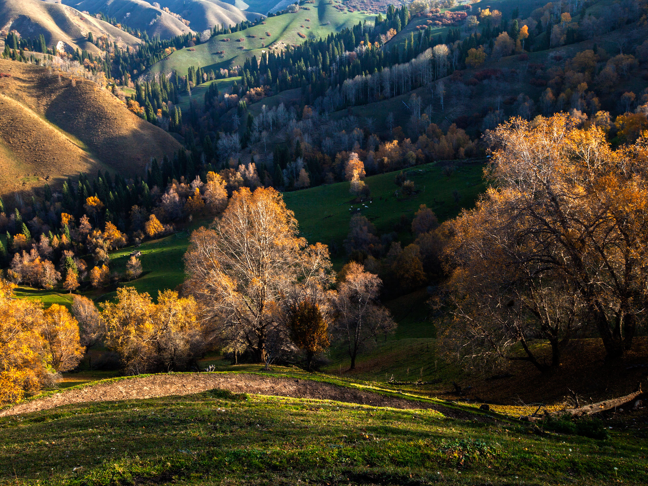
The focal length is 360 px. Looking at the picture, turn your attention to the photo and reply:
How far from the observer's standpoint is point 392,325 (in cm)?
5019

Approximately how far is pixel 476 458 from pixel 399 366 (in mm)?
28930

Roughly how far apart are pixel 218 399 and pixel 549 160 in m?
23.8

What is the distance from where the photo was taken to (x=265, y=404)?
61.1 ft

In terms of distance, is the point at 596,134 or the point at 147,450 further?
the point at 596,134

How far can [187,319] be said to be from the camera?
43429mm

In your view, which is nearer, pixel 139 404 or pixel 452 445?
pixel 452 445

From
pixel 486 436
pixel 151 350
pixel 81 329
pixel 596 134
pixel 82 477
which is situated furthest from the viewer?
pixel 81 329

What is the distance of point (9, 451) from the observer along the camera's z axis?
39.8ft

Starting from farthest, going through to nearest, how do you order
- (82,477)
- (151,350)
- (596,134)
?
(151,350) → (596,134) → (82,477)

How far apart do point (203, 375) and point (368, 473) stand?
1965 centimetres

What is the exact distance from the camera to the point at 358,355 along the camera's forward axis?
51.2 metres

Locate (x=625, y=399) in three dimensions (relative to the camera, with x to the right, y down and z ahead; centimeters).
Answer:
(1411, 738, 1758)

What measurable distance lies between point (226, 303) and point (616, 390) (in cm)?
2872

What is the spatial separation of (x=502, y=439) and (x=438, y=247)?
2483 inches

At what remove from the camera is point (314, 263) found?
1529 inches

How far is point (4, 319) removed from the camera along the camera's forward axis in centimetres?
2965

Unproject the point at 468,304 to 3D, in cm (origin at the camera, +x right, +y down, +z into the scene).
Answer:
(1036, 446, 2652)

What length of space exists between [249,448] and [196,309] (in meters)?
35.1

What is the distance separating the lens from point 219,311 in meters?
34.6

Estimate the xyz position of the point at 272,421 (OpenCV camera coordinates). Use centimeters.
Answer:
(-216, 743, 1484)

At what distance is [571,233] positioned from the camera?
20.5m
